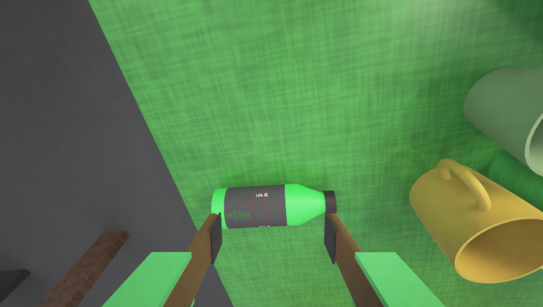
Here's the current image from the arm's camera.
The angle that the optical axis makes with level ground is 62 degrees.
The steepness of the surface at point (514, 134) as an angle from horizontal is 81 degrees.
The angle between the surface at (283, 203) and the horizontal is 45 degrees.
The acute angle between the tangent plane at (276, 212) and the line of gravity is 67 degrees.
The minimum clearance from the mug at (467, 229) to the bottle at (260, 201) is 10.5 cm.
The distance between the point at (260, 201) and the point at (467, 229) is 20.7 cm.
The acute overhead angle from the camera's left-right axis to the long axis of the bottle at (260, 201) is 5 degrees.
